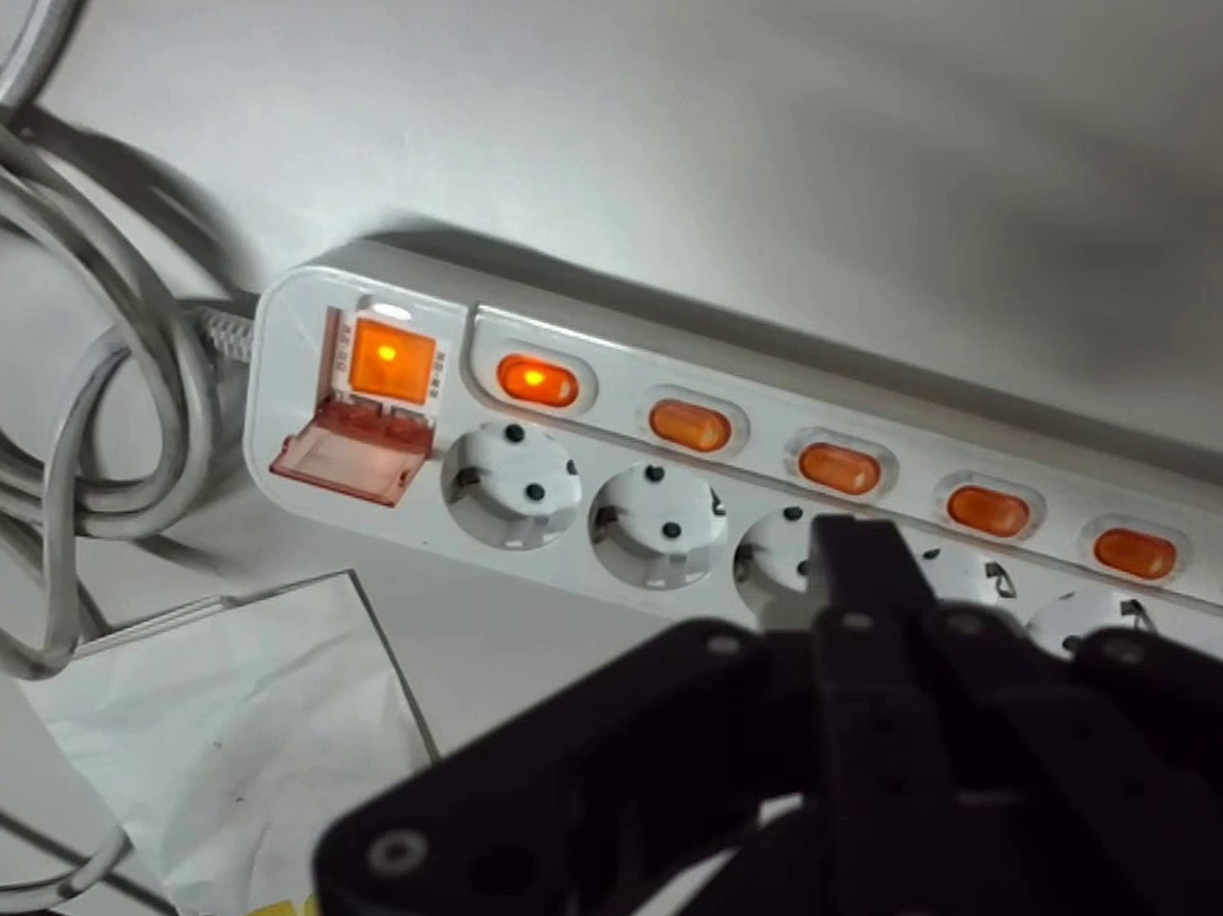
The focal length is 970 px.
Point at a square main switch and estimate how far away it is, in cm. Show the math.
Pixel: (391, 361)
Edge pixels: (352, 354), (432, 372)
Apparent size = √((432 − 352)² + (372 − 354)²) = 82 px
Real size ≈ 2.2 cm
Depth = focal length × real size ÷ apparent size = 970 × 2.2 ÷ 82 = 26.0 cm
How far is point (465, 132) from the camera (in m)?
0.269
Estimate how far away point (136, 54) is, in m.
0.267
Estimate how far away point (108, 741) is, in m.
0.347
